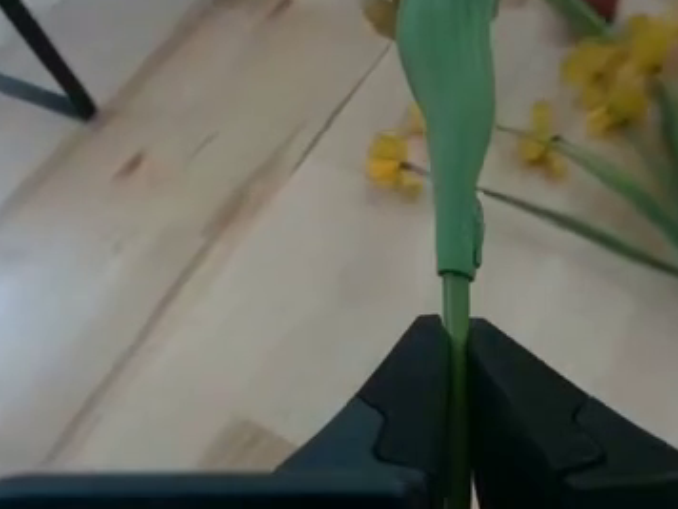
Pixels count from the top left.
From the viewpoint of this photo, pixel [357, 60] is 14.4 inches away.
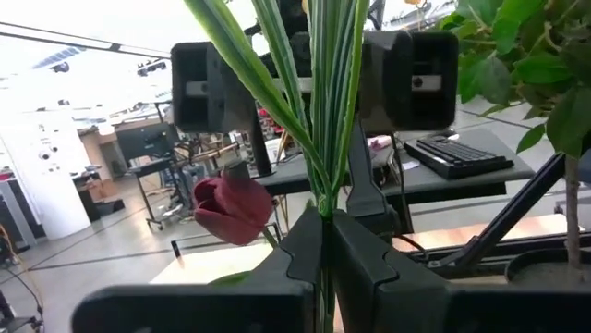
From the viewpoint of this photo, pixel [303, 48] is 7.8 inches away.
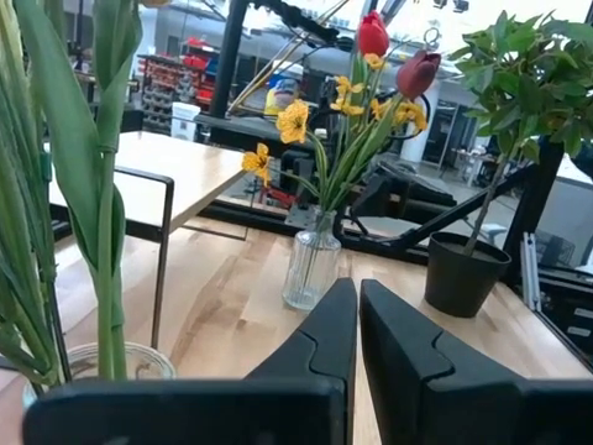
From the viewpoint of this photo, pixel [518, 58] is 21.8 inches away.
